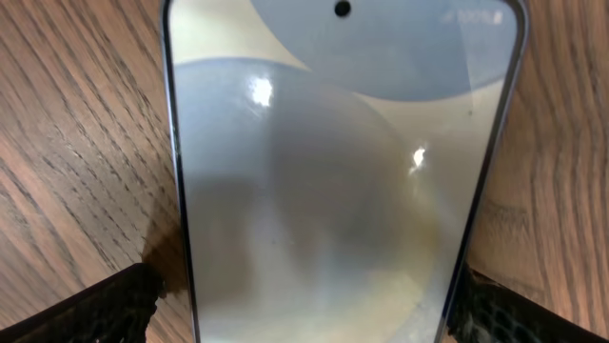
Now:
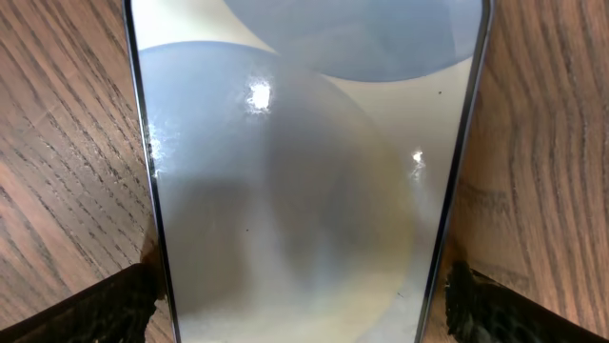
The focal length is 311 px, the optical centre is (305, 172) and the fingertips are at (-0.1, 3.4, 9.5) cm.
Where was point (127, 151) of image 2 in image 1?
[153, 161]
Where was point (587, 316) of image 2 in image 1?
[600, 331]
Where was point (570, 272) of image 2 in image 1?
[586, 286]
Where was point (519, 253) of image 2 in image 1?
[536, 267]
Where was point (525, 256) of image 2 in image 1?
[542, 270]
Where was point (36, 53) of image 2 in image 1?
[69, 64]
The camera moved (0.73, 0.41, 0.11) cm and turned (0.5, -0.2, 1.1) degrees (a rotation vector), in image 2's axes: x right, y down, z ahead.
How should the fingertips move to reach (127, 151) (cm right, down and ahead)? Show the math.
Same point in image 1: (153, 161)
Lens distortion: small
With the camera's turn undone = (153, 161) rotated by (-0.5, 0.2, -1.1) degrees = (154, 167)
Disparity in x = 154 - 127 = 27 px
Pixels from centre = 154 - 305 = -151 px
Depth = (focal length * move right - pixels from centre * move ahead) / disparity = (311 * 0.73 - (-151) * 0.11) / 27 = (227.03 - (-16.61)) / 27 = 243.64 / 27 = 9.0 cm
Right of the camera = (x - centre x) * depth / focal length = (127 - 305) * 9.0 / 311 = -5.2 cm
Down from the camera = (y - centre y) * depth / focal length = (151 - 172) * 9.0 / 311 = -0.6 cm
Offset = (right, down, depth) - fingertips = (-5.2, -0.6, 9.0) - (-0.1, 3.4, 9.5) = (-5.1, -4.0, -0.5) cm
Would the fingertips close on that exact spot? no
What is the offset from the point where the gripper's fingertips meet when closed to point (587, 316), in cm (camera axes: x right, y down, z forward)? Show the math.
Same point in image 1: (600, 331)
Lens distortion: small
With the camera's turn undone = (600, 331) rotated by (-0.5, 0.2, -1.1) degrees = (606, 329)
Disparity in x = 606 - 587 = 19 px
Pixels from centre = 606 - 305 = 301 px
Depth = (focal length * move right - pixels from centre * move ahead) / disparity = (311 * 0.73 - 301 * 0.11) / 19 = (227.03 - 33.11) / 19 = 193.92 / 19 = 10.2 cm
Right of the camera ≈ 9.4 cm
Down from the camera ≈ 4.8 cm
Offset = (right, down, depth) - fingertips = (9.4, 4.8, 10.2) - (-0.1, 3.4, 9.5) = (9.5, 1.4, 0.7) cm
Would the fingertips close on that exact spot? no
